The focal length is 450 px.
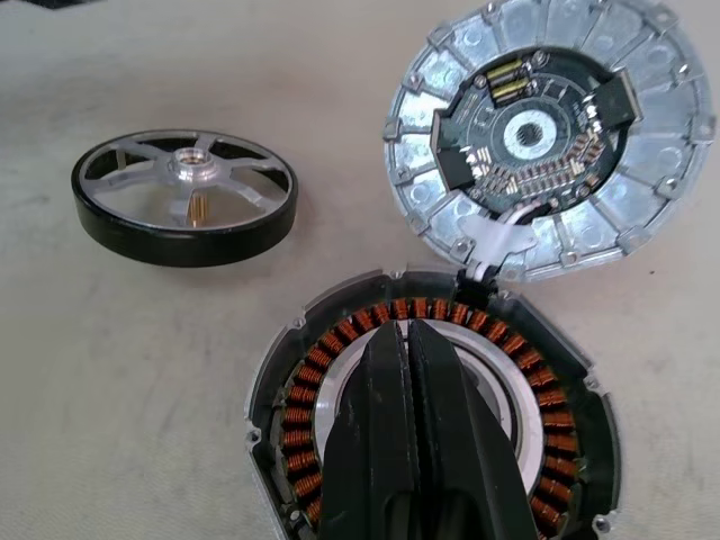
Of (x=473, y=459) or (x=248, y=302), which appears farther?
(x=248, y=302)

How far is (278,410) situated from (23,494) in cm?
7.8

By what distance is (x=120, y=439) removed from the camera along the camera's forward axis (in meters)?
0.13

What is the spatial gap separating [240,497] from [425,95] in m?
0.13

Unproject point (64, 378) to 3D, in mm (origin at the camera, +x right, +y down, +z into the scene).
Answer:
(-97, 38, 148)

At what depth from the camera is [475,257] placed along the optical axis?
13.5 cm

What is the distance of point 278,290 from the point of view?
0.17 metres

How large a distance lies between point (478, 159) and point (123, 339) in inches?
5.43

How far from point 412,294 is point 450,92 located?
0.07m

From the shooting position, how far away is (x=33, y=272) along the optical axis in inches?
7.10

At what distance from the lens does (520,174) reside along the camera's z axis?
137mm

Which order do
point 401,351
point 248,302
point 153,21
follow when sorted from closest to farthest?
point 401,351
point 248,302
point 153,21

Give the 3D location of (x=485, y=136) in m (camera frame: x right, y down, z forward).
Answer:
(0.042, -0.041, 0.141)

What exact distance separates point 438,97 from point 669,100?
0.06m

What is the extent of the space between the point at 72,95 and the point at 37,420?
0.747 feet

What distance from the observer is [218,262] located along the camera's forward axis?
14.8 cm

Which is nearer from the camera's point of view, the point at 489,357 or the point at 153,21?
the point at 489,357

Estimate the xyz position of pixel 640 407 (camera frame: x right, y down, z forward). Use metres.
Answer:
(0.090, 0.045, 0.138)

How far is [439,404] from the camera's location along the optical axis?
0.226 ft

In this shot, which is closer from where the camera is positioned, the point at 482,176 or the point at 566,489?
the point at 566,489

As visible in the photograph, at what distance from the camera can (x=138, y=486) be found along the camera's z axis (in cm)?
12.5

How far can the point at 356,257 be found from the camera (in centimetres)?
18.3

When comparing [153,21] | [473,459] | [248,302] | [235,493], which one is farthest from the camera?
[153,21]
